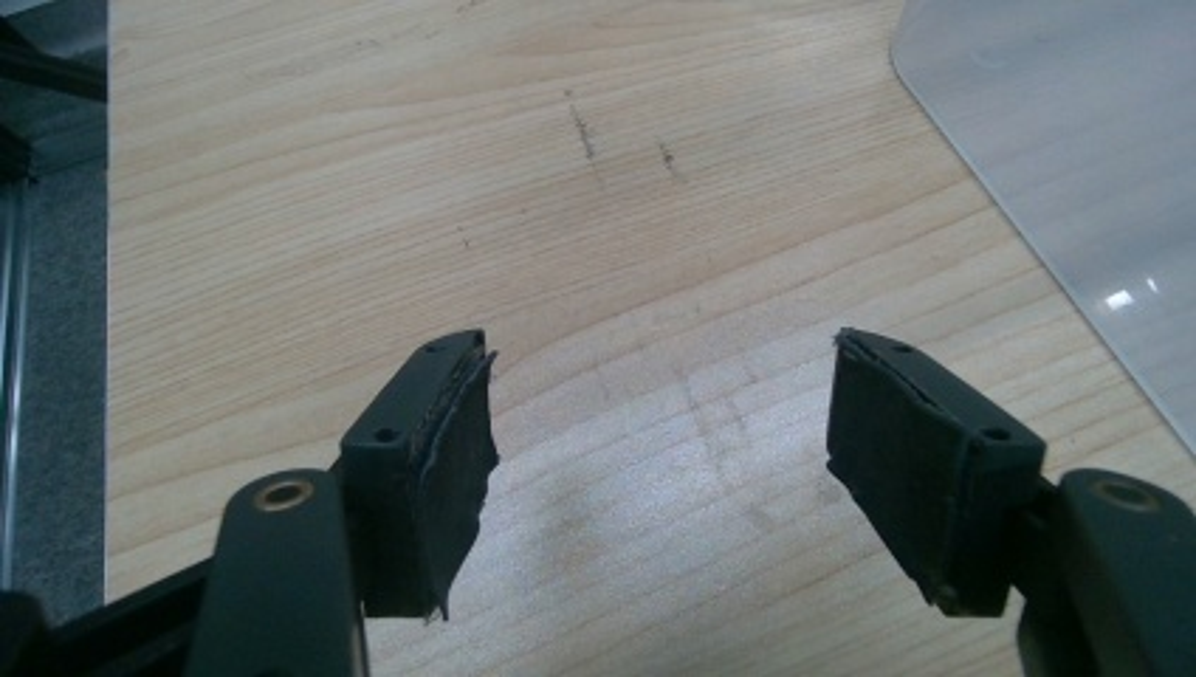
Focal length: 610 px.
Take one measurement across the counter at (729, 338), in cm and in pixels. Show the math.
True span ≈ 25.7 cm
Opposite edges: (108, 338), (1093, 338)
Apparent span = 1093 − 108 = 985 px
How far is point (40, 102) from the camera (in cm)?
109.5
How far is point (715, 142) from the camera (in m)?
0.179
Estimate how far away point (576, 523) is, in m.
0.138
